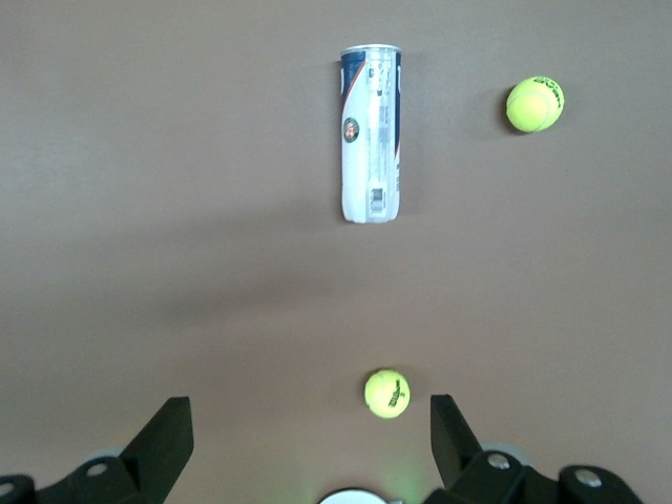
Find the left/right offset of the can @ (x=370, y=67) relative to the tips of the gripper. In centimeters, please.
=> right 5.2
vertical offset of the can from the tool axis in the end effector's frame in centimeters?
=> up 24.2
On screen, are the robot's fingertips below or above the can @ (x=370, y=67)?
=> below
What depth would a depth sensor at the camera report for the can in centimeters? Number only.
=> 48.0
